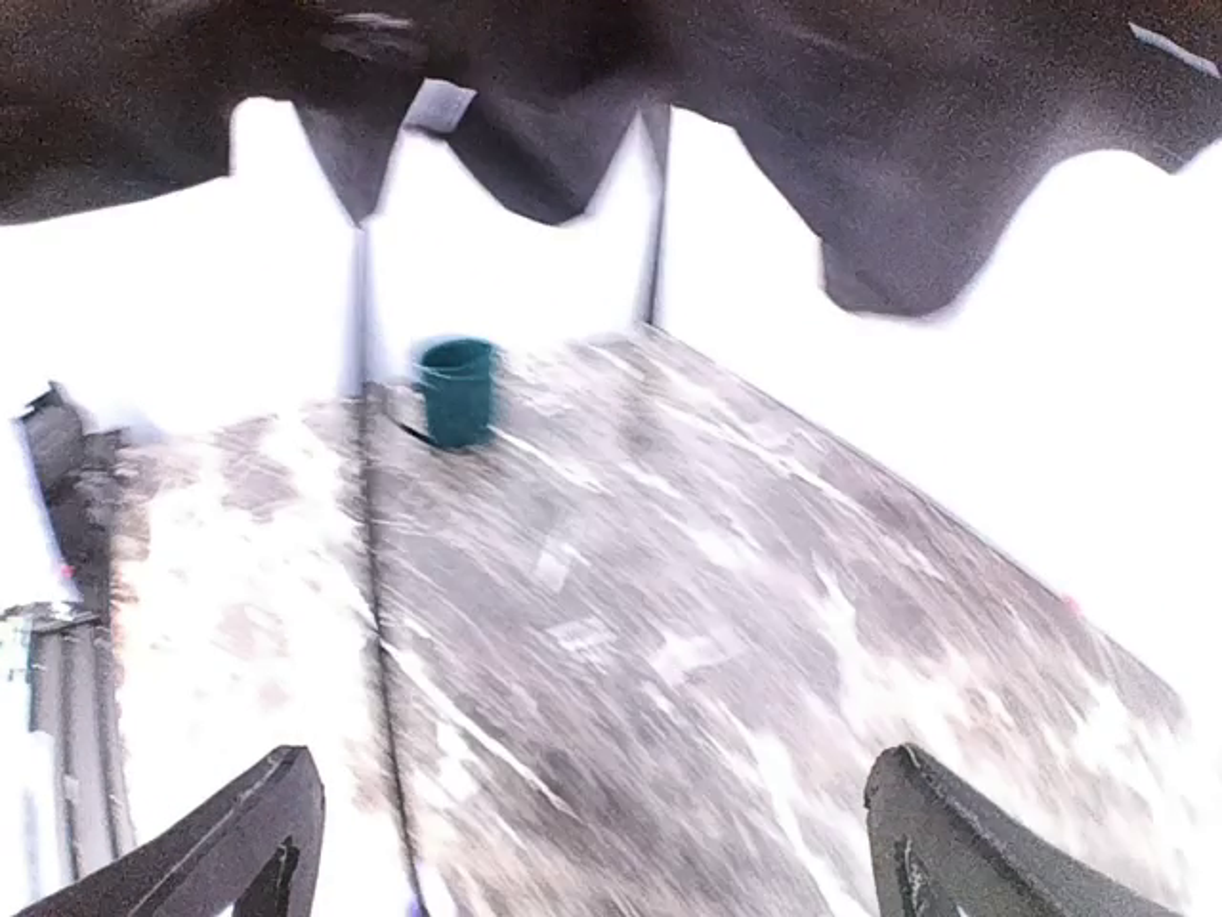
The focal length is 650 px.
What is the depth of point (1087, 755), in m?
0.35
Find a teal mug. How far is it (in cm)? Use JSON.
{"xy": [455, 383], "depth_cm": 57.1}
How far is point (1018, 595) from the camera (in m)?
0.49
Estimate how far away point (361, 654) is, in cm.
40.6
